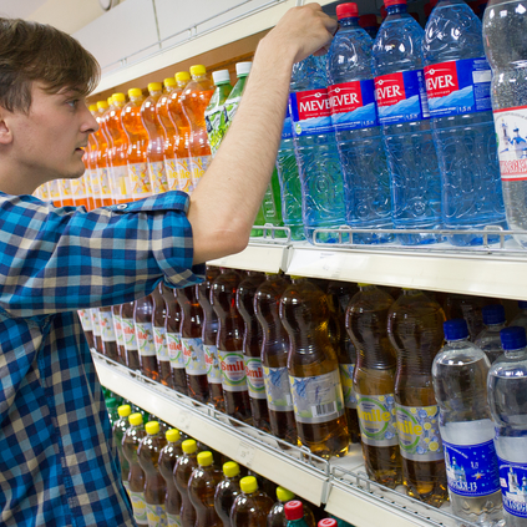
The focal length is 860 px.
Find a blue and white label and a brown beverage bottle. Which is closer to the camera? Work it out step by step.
Blue and white label: at (471, 469), depth: about 104.9 cm
Brown beverage bottle: at (417, 395), depth: about 118.3 cm
Compare the depths: 104.9 < 118.3
Closer: blue and white label
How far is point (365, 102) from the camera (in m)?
1.136
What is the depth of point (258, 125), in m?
1.018
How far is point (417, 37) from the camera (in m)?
1.167
